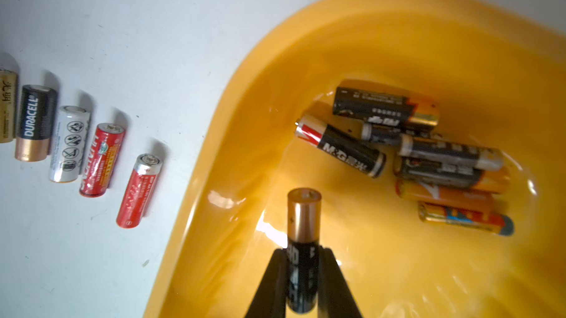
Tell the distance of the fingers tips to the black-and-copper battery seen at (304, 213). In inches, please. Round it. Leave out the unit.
1

